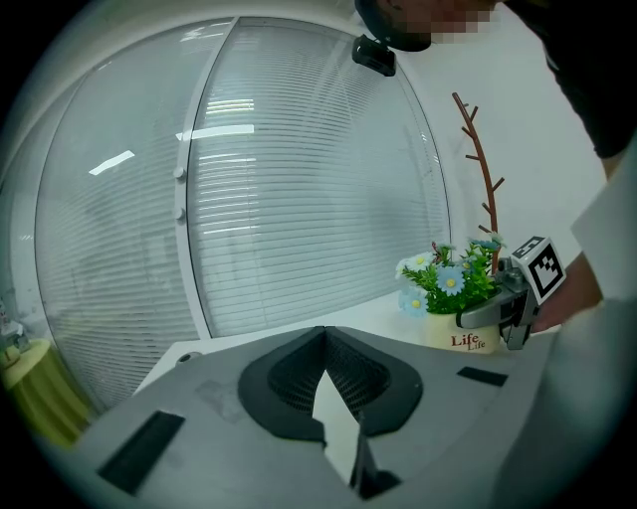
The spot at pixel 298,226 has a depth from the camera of 39.7 centimetres.
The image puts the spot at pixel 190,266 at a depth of 30.6 centimetres.
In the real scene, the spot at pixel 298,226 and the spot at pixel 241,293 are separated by 23.4 centimetres, point to point.
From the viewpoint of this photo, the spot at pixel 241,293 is 35.9 centimetres away.
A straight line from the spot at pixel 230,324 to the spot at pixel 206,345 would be 8.4 centimetres long.
